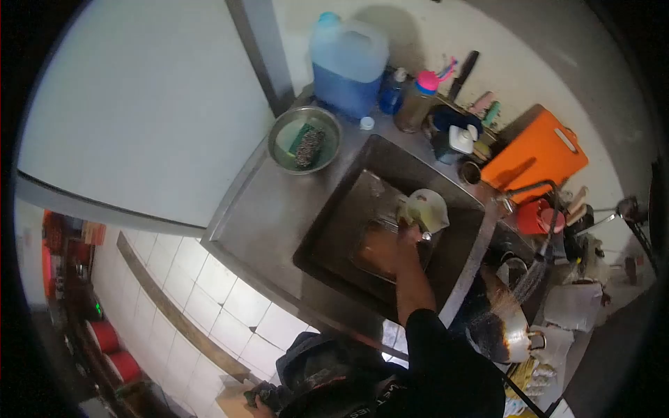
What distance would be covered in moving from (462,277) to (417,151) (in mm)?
419

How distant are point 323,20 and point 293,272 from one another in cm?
63.6

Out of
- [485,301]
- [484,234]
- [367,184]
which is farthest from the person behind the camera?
[367,184]

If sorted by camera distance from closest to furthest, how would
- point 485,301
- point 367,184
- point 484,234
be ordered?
point 485,301, point 484,234, point 367,184

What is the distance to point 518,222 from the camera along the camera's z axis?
1.781 feet

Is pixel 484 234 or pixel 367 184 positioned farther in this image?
pixel 367 184

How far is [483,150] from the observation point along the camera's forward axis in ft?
1.771

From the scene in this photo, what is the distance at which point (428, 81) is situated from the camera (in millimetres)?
404

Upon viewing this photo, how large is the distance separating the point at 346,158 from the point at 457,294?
1.730 feet

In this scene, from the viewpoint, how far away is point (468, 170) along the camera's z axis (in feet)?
1.918

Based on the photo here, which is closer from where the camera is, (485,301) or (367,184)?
(485,301)

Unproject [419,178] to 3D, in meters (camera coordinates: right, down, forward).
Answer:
(0.271, -0.111, 0.699)

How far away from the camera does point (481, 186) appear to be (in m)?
0.593

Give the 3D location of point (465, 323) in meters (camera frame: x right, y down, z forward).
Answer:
(0.387, 0.350, 0.511)

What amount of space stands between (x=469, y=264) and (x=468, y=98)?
49.1 centimetres

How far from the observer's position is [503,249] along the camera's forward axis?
0.684 meters

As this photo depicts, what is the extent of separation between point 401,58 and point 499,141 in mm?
404

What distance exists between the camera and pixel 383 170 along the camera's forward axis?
2.564 ft

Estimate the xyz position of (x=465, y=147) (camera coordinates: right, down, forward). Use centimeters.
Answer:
(33.5, -16.9, 48.7)

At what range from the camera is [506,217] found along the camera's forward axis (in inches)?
22.23

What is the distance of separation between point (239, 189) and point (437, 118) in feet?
2.024

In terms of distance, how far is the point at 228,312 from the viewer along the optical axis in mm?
1266
